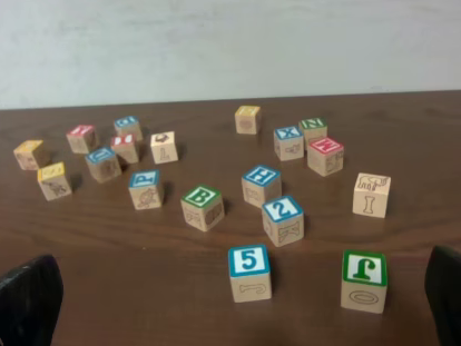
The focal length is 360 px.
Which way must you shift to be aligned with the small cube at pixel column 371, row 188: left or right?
right

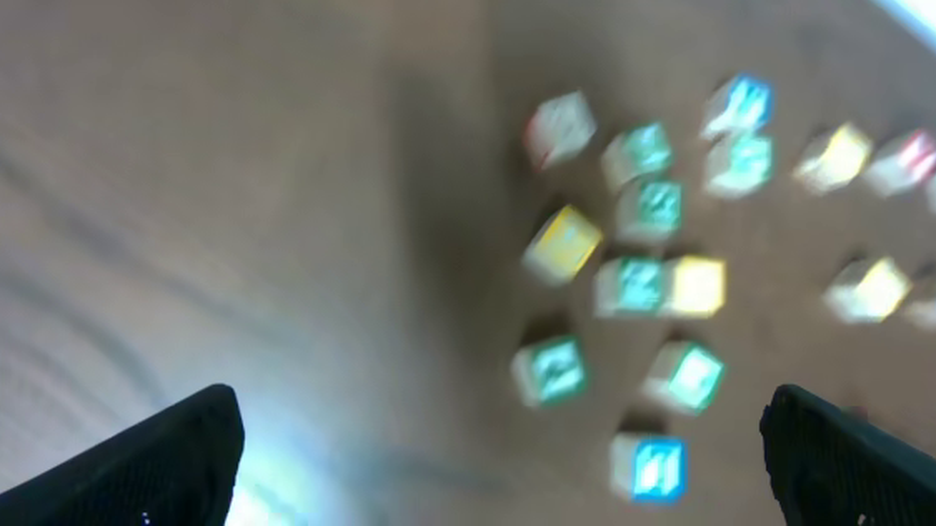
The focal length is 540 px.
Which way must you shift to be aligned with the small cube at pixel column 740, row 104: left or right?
right

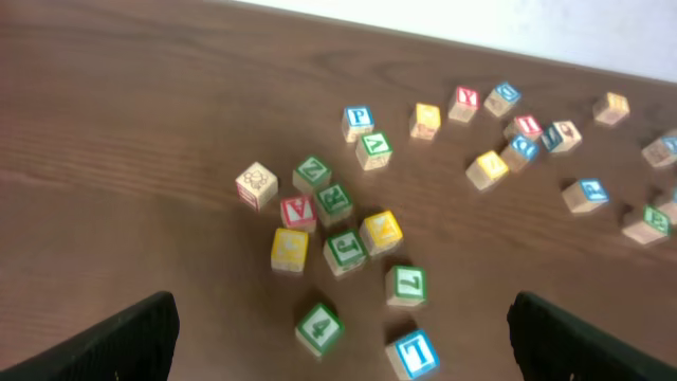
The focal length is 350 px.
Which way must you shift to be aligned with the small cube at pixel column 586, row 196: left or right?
right

